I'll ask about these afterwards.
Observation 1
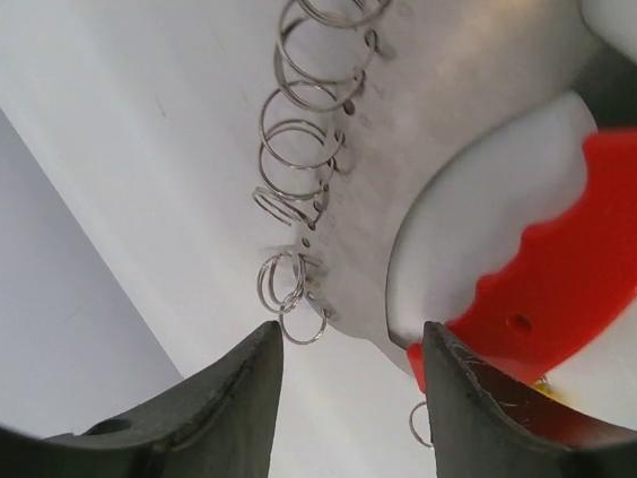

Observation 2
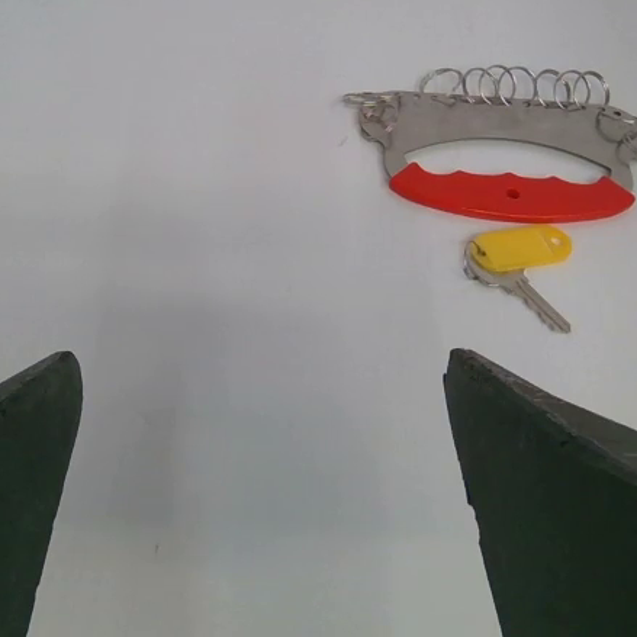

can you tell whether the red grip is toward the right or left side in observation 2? right
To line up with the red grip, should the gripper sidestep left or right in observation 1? right
